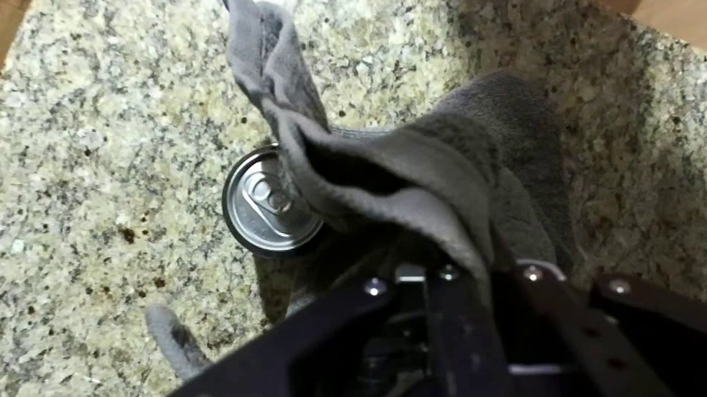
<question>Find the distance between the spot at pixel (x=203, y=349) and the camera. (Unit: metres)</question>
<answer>0.39m.</answer>
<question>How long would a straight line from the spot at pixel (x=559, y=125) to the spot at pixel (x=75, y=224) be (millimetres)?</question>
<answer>379mm.</answer>
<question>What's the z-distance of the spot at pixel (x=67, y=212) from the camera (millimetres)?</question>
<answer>390mm.</answer>
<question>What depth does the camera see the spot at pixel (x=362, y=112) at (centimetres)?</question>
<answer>41cm.</answer>
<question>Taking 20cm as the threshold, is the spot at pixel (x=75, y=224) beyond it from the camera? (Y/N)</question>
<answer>Y.</answer>
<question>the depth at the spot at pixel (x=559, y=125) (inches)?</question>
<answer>17in.</answer>
